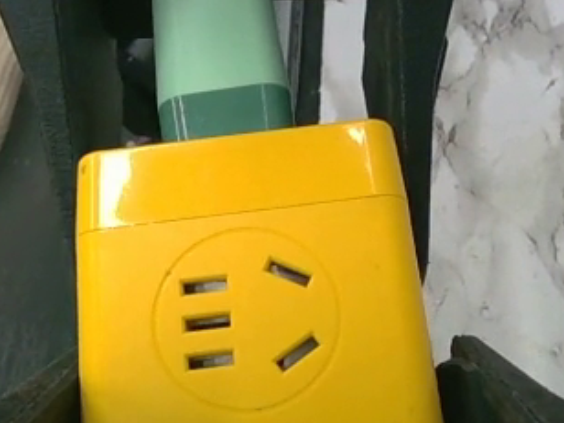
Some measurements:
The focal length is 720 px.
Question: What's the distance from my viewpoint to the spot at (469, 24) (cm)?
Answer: 50.8

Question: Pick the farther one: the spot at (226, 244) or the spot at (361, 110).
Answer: spot at (361, 110)

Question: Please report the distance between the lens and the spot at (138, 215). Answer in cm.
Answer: 12.2

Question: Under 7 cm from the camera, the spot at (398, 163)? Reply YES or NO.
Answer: NO.

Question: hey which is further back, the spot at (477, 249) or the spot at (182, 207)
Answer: spot at (477, 249)

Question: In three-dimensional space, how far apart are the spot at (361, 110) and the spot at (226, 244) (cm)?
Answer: 41.7

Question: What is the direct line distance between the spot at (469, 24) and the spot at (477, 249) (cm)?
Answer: 18.0

